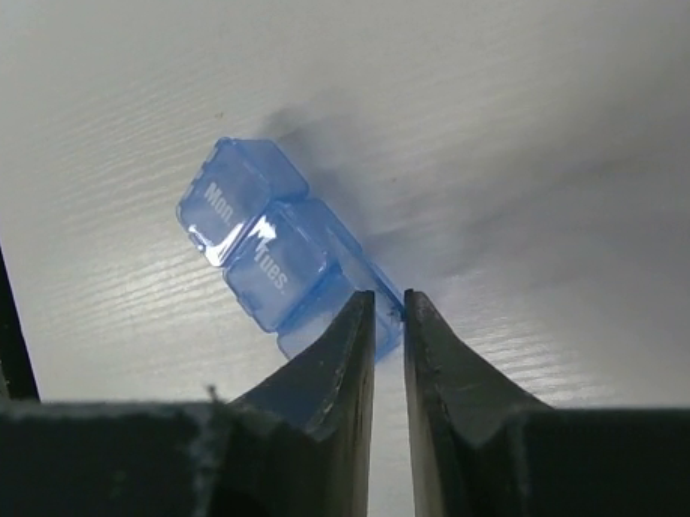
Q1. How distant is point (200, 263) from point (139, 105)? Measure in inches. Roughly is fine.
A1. 3 inches.

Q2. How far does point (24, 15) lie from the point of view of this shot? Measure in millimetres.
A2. 278 millimetres.

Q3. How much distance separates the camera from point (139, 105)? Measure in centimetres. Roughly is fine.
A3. 25 centimetres.

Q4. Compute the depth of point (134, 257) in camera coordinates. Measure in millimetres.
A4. 261 millimetres.

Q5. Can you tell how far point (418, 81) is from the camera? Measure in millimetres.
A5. 177 millimetres.

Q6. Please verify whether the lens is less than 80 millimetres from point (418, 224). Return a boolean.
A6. False

